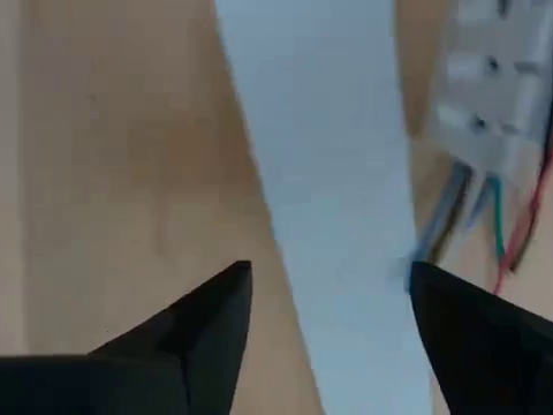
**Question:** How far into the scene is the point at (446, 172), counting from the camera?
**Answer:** Around 14.3 centimeters.

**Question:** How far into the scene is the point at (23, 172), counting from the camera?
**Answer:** Around 13.1 centimeters.

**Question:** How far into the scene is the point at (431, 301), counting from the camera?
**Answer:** Around 8.7 centimeters.

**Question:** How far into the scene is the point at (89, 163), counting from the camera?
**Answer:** Around 13.1 centimeters.

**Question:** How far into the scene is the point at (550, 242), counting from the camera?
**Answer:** Around 15.9 centimeters.

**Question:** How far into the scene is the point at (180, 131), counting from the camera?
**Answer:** Around 13.0 centimeters.

